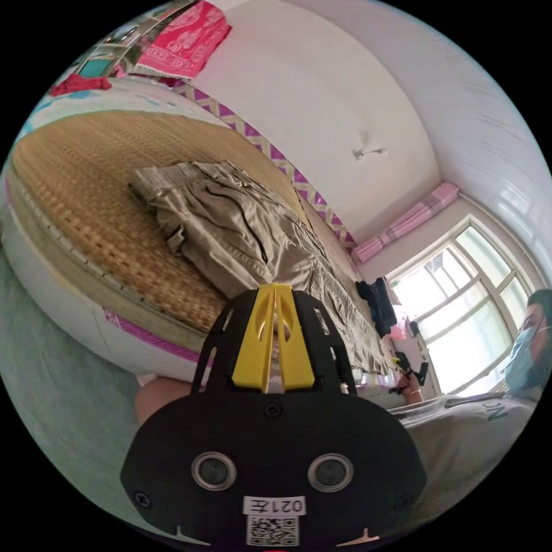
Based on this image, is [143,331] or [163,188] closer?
[143,331]

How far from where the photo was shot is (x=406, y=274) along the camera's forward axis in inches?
110.31

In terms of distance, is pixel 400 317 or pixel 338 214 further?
pixel 338 214

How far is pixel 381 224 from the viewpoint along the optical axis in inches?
132.96

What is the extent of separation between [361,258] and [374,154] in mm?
2232

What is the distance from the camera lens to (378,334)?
1.358 metres

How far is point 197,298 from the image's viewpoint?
29.7cm

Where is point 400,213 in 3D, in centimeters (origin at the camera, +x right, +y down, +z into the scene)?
(294.5, -152.8, 311.2)

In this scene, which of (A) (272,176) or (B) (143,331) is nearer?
(B) (143,331)

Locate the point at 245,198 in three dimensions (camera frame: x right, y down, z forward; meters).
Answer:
(-0.097, -0.247, 0.491)

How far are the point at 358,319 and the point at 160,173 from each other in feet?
3.988

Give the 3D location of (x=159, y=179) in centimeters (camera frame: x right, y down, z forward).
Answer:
(-29.4, -24.7, 31.5)

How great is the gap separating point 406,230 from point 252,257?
3.933m

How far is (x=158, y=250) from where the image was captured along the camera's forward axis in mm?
278

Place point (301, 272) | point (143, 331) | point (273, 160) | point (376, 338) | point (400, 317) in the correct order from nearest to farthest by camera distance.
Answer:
point (143, 331), point (301, 272), point (376, 338), point (400, 317), point (273, 160)

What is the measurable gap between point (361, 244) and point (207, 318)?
13.997ft

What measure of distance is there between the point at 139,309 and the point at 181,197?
0.967 ft

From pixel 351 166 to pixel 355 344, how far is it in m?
3.130

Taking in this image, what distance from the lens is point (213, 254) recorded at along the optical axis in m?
0.313

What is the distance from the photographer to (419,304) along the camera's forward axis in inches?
94.96

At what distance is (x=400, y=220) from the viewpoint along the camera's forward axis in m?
2.924

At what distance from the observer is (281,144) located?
224.4cm

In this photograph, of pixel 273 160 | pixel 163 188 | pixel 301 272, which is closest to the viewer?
pixel 163 188
